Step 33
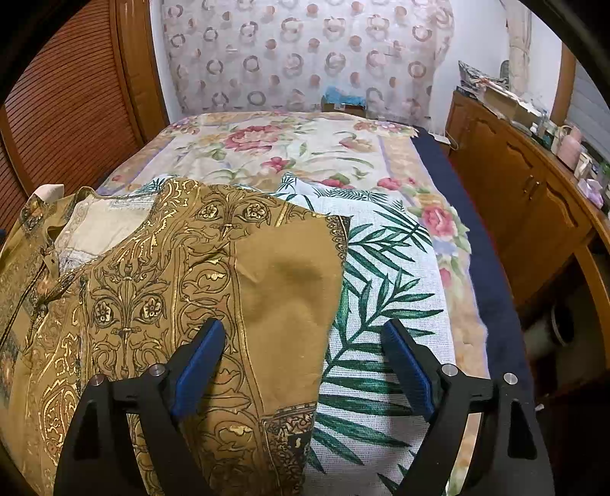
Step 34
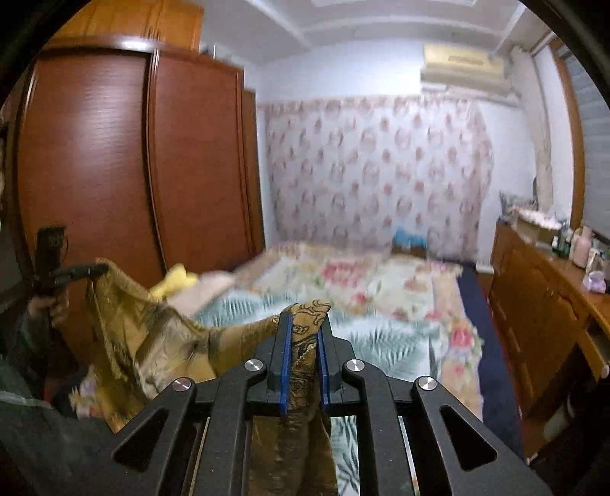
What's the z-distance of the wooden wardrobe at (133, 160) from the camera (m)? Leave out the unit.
0.789

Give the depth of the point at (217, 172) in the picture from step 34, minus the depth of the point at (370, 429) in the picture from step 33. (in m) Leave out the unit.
1.198

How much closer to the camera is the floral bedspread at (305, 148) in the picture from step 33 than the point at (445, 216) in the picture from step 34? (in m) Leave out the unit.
1.057

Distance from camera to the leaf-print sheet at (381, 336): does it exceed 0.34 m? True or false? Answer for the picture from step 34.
true

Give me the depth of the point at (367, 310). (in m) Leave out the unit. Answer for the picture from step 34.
1.059

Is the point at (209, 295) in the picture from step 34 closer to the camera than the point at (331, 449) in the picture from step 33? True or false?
false

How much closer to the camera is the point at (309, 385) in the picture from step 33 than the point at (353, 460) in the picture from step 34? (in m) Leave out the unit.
0.166

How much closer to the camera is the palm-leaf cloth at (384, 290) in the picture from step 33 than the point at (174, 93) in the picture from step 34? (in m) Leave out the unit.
0.707

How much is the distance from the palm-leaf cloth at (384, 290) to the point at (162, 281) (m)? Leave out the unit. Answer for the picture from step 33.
0.138

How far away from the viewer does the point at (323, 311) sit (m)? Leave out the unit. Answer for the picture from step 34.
0.112

